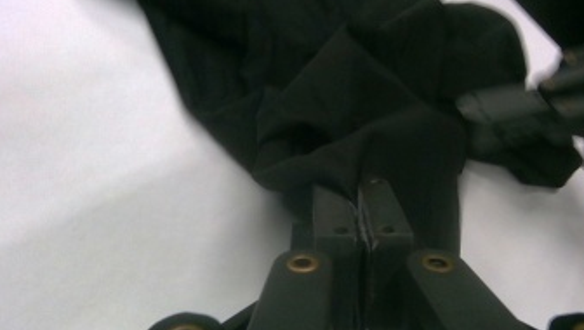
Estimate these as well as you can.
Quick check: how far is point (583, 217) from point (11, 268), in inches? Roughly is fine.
14

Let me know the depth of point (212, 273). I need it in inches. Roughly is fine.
6

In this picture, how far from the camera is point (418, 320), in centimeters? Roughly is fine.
7

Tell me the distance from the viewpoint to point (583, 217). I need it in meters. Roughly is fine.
0.29

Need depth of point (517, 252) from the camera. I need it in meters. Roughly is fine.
0.24

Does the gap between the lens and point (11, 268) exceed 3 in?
Yes.

